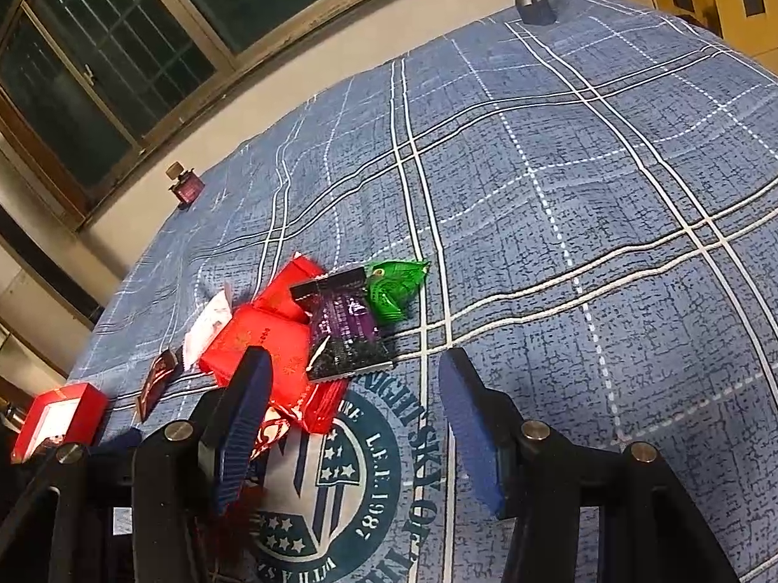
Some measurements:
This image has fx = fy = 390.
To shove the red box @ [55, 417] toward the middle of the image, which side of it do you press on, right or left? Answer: left
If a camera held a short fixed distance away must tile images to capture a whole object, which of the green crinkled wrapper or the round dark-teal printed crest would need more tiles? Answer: the round dark-teal printed crest
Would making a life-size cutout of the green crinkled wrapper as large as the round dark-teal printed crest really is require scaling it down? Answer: no
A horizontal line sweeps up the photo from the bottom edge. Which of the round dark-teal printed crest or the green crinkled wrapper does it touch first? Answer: the round dark-teal printed crest
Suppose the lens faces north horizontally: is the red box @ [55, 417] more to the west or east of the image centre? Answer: west
